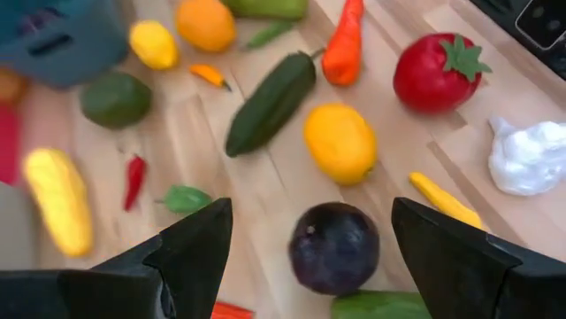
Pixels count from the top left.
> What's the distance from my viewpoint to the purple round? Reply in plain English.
It's roughly 172 millimeters from the lens.
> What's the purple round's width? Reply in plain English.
Close to 58 millimeters.
